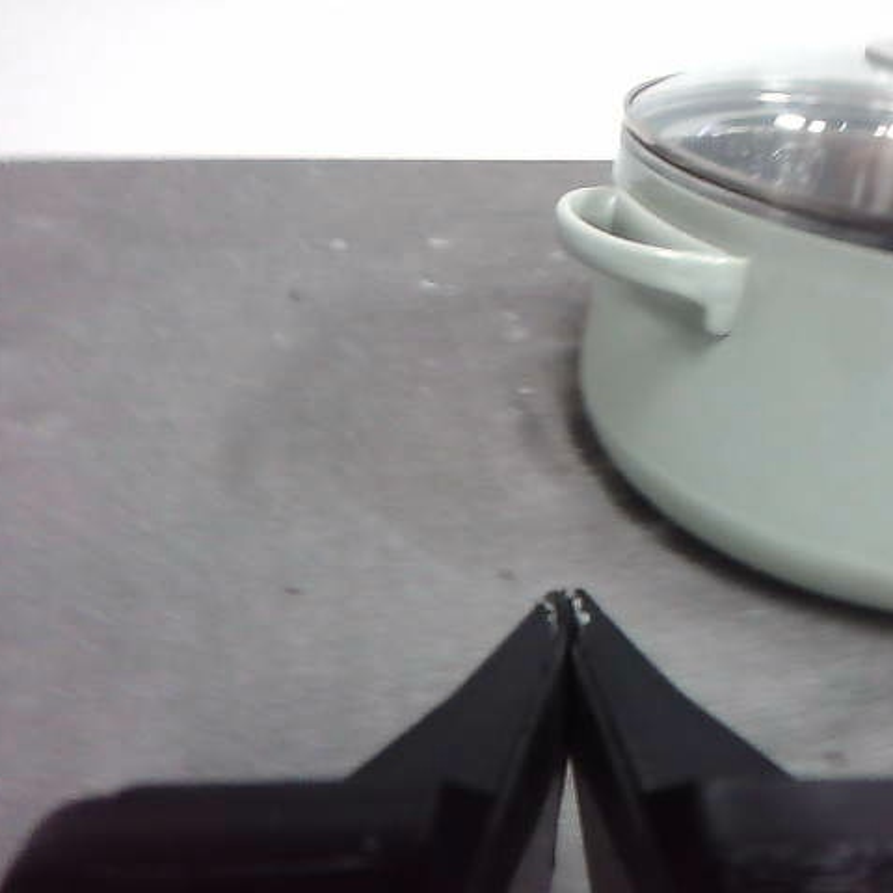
(1) Quick one: lateral offset from the jaws to the steamer at 851,391? (in inches)
Solution: Right 3.2 inches
